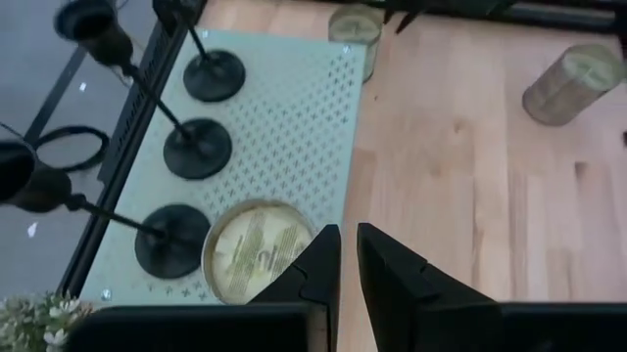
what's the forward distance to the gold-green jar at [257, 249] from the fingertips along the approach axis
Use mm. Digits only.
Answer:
91
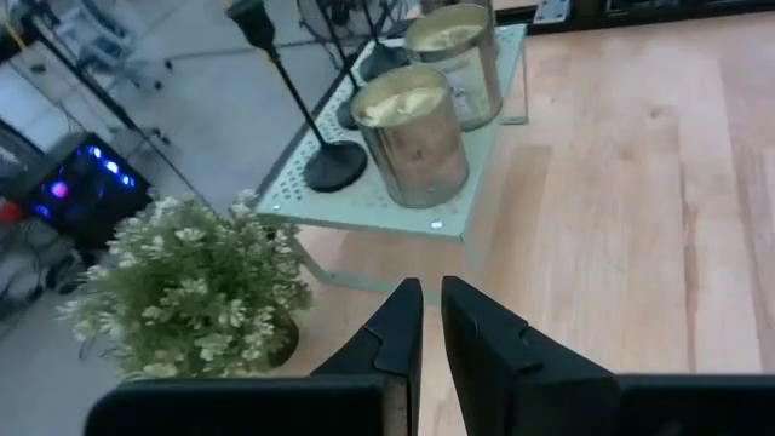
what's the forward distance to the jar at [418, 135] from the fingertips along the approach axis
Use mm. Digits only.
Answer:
186
